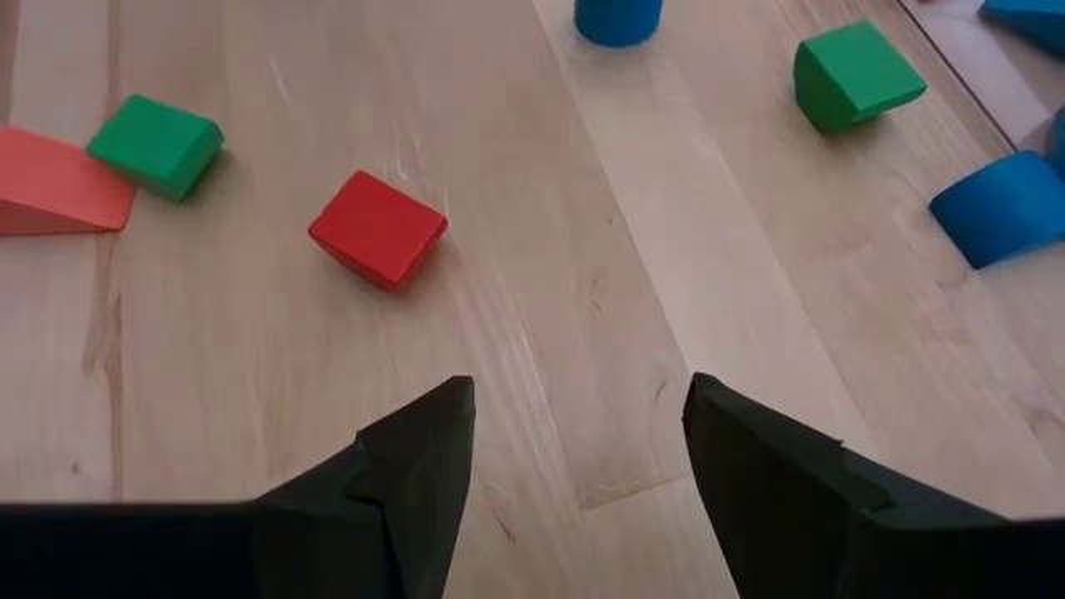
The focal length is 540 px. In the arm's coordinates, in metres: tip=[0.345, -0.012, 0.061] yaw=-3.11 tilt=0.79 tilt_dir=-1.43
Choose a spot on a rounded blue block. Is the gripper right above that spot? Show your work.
Rounded blue block: pixel (1000, 208)
Going straight down, the gripper lands at: (591, 449)
Offset right in the picture ~ 0.138 m
Offset up in the picture ~ 0.076 m
Picture right, in the arm's axes = (cos(yaw), sin(yaw)) = (cos(-3.11), sin(-3.11)) = (-1.000, -0.032)
Picture up, in the arm's axes = (-sin(yaw), cos(yaw)) = (0.032, -1.000)
Move = offset right * picture right + offset up * picture up = 0.138 * (-1.000, -0.032) + 0.076 * (0.032, -1.000) = (-0.136, -0.080) m
Goal = tip + move = (0.345, -0.012) + (-0.136, -0.080) = (0.209, -0.092) m
Distance to move = sqrt((-0.136)**2 + (-0.080)**2) = 0.158 m
Lined up (within 0.02 m)? 0.158 >= 0.02, so no
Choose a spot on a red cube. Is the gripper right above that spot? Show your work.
Red cube: pixel (375, 230)
Going straight down, the gripper lands at: (591, 449)
Offset right in the picture ~ -0.070 m
Offset up in the picture ~ 0.069 m
Picture right, in the arm's axes = (cos(yaw), sin(yaw)) = (cos(-3.11), sin(-3.11)) = (-1.000, -0.032)
Picture up, in the arm's axes = (-sin(yaw), cos(yaw)) = (0.032, -1.000)
Move = offset right * picture right + offset up * picture up = -0.070 * (-1.000, -0.032) + 0.069 * (0.032, -1.000) = (0.072, -0.067) m
Goal = tip + move = (0.345, -0.012) + (0.072, -0.067) = (0.417, -0.079) m
Distance to move = sqrt(0.072**2 + (-0.067)**2) = 0.098 m
Lined up (within 0.02 m)? 0.098 >= 0.02, so no
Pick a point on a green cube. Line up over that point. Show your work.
Green cube: pixel (856, 77)
Going straight down, the gripper lands at: (591, 449)
Offset right in the picture ~ 0.101 m
Offset up in the picture ~ 0.130 m
Picture right, in the arm's axes = (cos(yaw), sin(yaw)) = (cos(-3.11), sin(-3.11)) = (-1.000, -0.032)
Picture up, in the arm's axes = (-sin(yaw), cos(yaw)) = (0.032, -1.000)
Move = offset right * picture right + offset up * picture up = 0.101 * (-1.000, -0.032) + 0.130 * (0.032, -1.000) = (-0.097, -0.133) m
Goal = tip + move = (0.345, -0.012) + (-0.097, -0.133) = (0.248, -0.145) m
Distance to move = sqrt((-0.097)**2 + (-0.133)**2) = 0.165 m
Lined up to begin with (within 0.02 m)? 0.165 >= 0.02, so no
